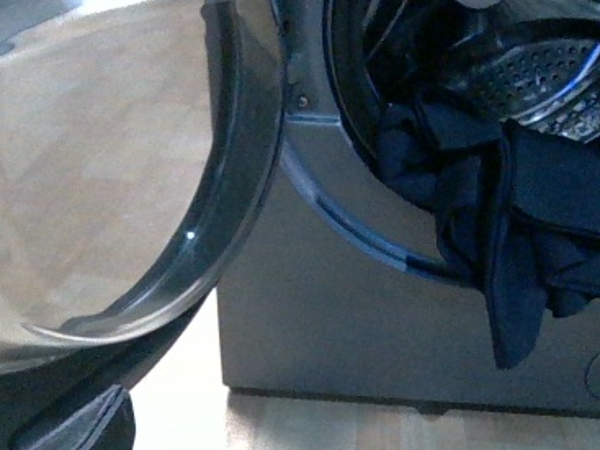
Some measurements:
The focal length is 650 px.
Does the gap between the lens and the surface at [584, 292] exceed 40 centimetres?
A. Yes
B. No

A

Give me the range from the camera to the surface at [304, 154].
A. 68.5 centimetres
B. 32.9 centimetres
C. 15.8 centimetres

A

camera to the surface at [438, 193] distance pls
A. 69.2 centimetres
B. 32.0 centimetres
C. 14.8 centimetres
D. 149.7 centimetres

A

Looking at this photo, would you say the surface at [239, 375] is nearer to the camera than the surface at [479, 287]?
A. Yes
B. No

B

